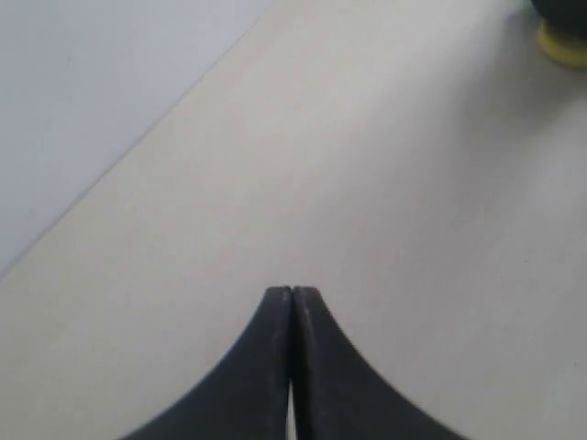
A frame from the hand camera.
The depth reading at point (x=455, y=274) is 19.1 in.
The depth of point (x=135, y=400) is 19.0 in.
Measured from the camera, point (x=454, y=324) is 18.4 in away.
